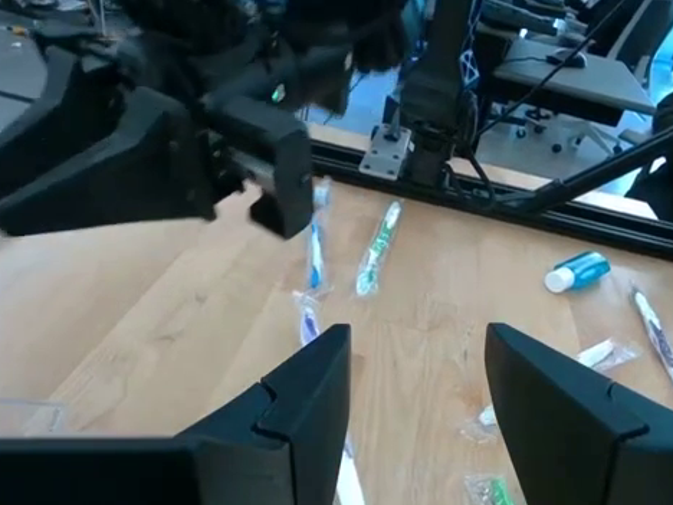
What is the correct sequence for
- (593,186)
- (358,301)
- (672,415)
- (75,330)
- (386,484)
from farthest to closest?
(593,186) > (358,301) > (75,330) > (386,484) > (672,415)

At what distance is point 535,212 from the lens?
0.564 metres

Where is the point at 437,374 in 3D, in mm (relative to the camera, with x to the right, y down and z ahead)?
(79, 95, 354)

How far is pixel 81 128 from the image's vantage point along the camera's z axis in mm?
225

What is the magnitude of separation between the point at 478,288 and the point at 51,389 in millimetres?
355

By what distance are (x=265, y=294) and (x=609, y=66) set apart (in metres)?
1.296

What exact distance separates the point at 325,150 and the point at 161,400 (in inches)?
16.31

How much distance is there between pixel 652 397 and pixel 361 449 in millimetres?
251

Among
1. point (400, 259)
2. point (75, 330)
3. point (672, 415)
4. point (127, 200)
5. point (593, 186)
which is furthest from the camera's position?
point (593, 186)

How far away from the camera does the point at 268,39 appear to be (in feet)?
0.753

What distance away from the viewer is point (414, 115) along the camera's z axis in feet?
1.784

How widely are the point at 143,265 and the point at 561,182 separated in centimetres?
46.7

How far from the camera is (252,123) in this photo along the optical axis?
0.171 m

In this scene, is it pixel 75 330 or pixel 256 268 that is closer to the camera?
pixel 75 330

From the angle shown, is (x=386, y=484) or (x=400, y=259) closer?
(x=386, y=484)

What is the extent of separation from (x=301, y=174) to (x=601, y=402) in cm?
14.0

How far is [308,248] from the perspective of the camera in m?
0.469

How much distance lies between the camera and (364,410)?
0.320 meters

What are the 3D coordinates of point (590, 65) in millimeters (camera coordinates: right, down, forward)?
(678, -500, 1192)

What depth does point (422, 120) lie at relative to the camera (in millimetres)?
546

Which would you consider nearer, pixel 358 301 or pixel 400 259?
pixel 358 301

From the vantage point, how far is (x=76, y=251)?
1.392 ft

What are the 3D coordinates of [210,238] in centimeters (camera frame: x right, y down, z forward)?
(-12.1, -1.4, 46.4)
